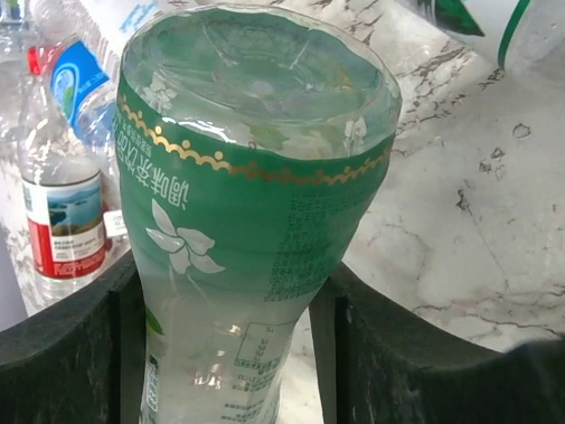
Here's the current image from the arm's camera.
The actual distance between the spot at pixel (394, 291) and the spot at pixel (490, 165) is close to 8 cm.
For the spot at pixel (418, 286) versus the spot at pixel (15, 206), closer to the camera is the spot at pixel (418, 286).
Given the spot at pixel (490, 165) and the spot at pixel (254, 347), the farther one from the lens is the spot at pixel (490, 165).
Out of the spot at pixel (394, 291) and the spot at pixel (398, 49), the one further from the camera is the spot at pixel (394, 291).
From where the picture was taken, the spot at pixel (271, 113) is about 9 cm away.
